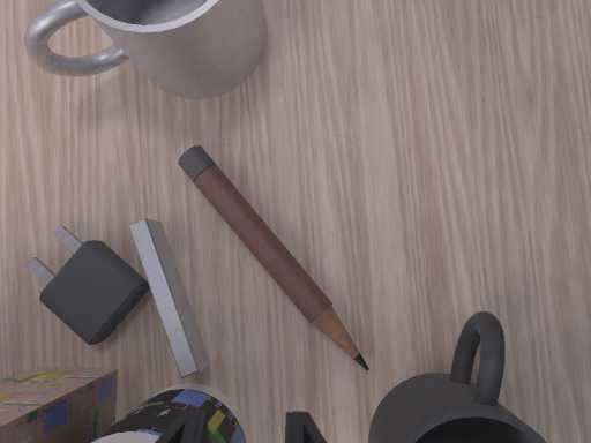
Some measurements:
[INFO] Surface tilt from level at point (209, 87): 90 degrees
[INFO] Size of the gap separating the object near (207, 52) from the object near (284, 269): 2.8 centimeters
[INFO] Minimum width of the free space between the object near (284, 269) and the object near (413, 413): 1.6 centimeters
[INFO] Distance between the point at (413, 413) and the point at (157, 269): 13.8 centimeters
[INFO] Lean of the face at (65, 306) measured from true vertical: 89 degrees
